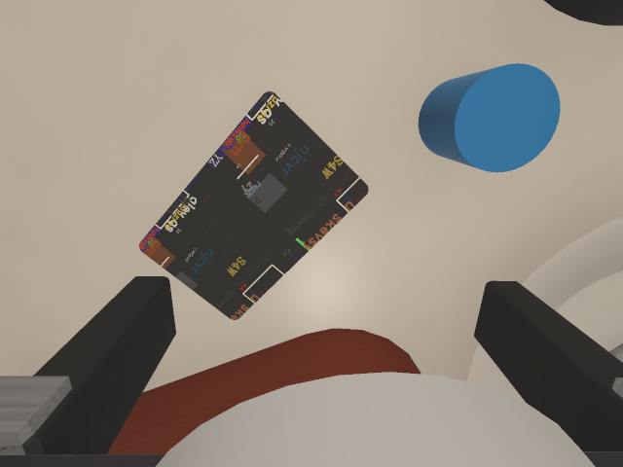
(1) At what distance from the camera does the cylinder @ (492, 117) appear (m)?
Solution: 0.090 m
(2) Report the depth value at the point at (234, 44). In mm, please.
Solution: 115 mm
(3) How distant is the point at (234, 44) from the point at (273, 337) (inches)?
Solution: 4.8 in
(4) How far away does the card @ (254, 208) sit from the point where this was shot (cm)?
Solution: 13.4 cm
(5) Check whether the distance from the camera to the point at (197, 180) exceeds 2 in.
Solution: yes
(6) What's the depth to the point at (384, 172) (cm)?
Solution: 12.9 cm
